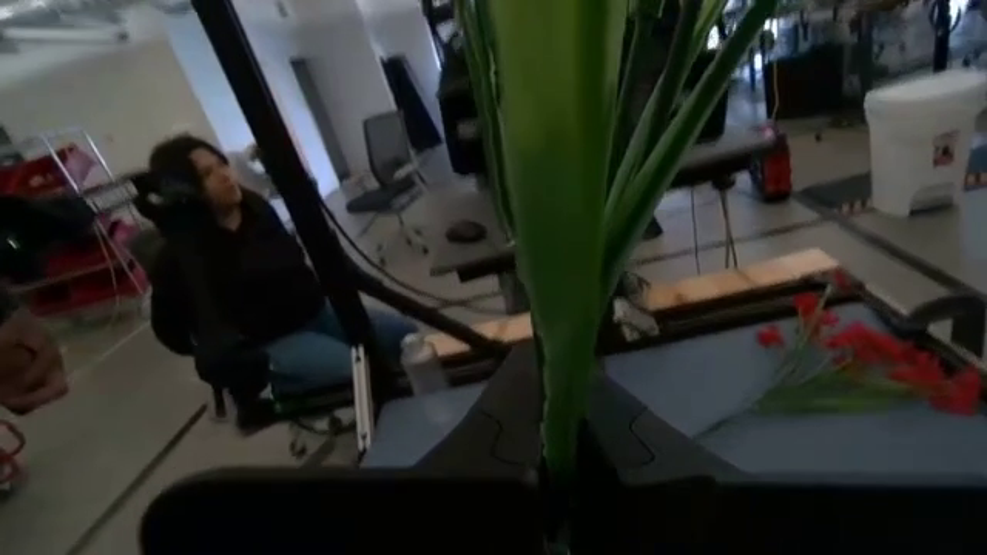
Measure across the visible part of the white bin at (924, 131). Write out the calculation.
Physical span ≈ 63.8 cm
Edge pixels: (924, 75), (934, 203)
Span in pixels = √((934 − 924)² + (203 − 75)²) = 128 px
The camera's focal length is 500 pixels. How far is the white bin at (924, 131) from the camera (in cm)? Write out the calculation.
Distance = focal length × physical span ÷ span in pixels = 500 × 63.8 ÷ 128 = 249.2 cm
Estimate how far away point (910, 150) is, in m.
2.430
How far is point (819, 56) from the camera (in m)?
4.264
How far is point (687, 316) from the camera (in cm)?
78.1
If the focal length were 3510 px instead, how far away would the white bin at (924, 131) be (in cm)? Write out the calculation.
Distance = focal length × physical span ÷ span in pixels = 3510 × 63.8 ÷ 128 = 1749.5 cm
